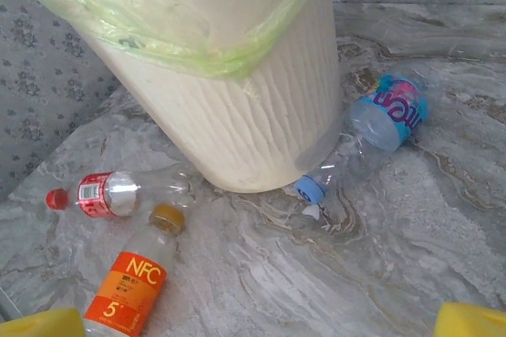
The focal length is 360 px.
Query: Should someone who says the blue-labelled bottle near (385, 107) appears right of the gripper in the wrist camera view be corrected?
Result: No
Query: Turning the camera which way, right or left, would fail to move the orange-labelled bottle near (129, 291) toward the centre of the frame?
Result: Right
Query: If the arm must grab whichever item is horizontally nearer the left edge of the image, which does it take, the red-labelled bottle near (108, 193) or the blue-labelled bottle near (385, 107)?
Result: The red-labelled bottle
